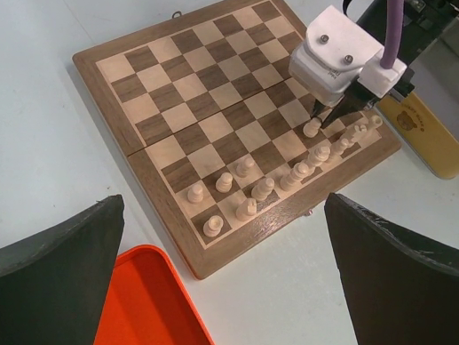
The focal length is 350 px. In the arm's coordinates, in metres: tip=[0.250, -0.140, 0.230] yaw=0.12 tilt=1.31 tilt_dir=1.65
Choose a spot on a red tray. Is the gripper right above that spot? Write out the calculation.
Red tray: at (152, 328)
Where the gripper would land: (197, 263)
Offset right in the picture ≈ -0.039 m
Offset up in the picture ≈ -0.056 m
Picture right, in the arm's axes = (cos(yaw), sin(yaw)) = (cos(0.12), sin(0.12)) = (0.993, 0.120)
Picture up, in the arm's axes = (-sin(yaw), cos(yaw)) = (-0.120, 0.993)
Move = offset right * picture right + offset up * picture up = -0.039 * (0.993, 0.120) + (-0.056) * (-0.120, 0.993) = (-0.032, -0.060) m
Goal = tip + move = (0.250, -0.140) + (-0.032, -0.060) = (0.218, -0.200) m
Length of the move = sqrt((-0.032)^2 + (-0.060)^2) = 0.068 m
Lined up (within 0.02 m)? 0.068 >= 0.02, so no
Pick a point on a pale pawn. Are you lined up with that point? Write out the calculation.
Pale pawn: at (263, 188)
Where the gripper would land: (197, 263)
Offset right in the picture ≈ 0.058 m
Offset up in the picture ≈ 0.065 m
Picture right, in the arm's axes = (cos(yaw), sin(yaw)) = (cos(0.12), sin(0.12)) = (0.993, 0.120)
Picture up, in the arm's axes = (-sin(yaw), cos(yaw)) = (-0.120, 0.993)
Move = offset right * picture right + offset up * picture up = 0.058 * (0.993, 0.120) + 0.065 * (-0.120, 0.993) = (0.050, 0.072) m
Goal = tip + move = (0.250, -0.140) + (0.050, 0.072) = (0.300, -0.068) m
Length of the move = sqrt(0.050^2 + 0.072^2) = 0.088 m
Lined up (within 0.02 m)? 0.088 >= 0.02, so no
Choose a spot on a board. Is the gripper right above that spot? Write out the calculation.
Board: at (195, 92)
Where the gripper would land: (197, 263)
Offset right in the picture ≈ -0.008 m
Offset up in the picture ≈ 0.187 m
Picture right, in the arm's axes = (cos(yaw), sin(yaw)) = (cos(0.12), sin(0.12)) = (0.993, 0.120)
Picture up, in the arm's axes = (-sin(yaw), cos(yaw)) = (-0.120, 0.993)
Move = offset right * picture right + offset up * picture up = -0.008 * (0.993, 0.120) + 0.187 * (-0.120, 0.993) = (-0.030, 0.185) m
Goal = tip + move = (0.250, -0.140) + (-0.030, 0.185) = (0.220, 0.045) m
Length of the move = sqrt((-0.030)^2 + 0.185^2) = 0.187 m
Lined up (within 0.02 m)? 0.187 >= 0.02, so no
